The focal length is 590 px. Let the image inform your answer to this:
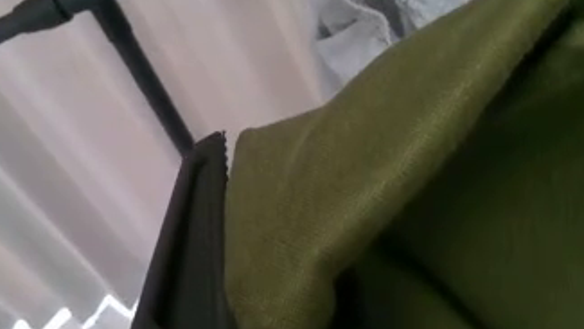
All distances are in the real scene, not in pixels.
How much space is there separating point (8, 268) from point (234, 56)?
93.7 cm

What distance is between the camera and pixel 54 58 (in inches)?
47.30

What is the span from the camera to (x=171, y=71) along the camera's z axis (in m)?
1.264

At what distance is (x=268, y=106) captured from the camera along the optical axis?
4.490 ft

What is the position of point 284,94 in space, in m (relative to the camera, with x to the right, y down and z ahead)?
(-0.022, -0.159, 1.358)

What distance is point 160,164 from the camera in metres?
1.431

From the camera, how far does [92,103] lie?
50.75 inches

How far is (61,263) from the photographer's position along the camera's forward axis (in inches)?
63.49

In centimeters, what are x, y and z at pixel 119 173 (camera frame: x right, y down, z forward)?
(-43.7, 2.4, 143.1)

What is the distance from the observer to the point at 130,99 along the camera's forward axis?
1.286 meters

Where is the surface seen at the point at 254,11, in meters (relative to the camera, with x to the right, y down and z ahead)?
(-0.081, -0.315, 1.215)

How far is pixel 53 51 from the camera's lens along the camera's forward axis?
118.8cm

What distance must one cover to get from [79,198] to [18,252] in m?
0.286

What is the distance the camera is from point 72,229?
60.29 inches
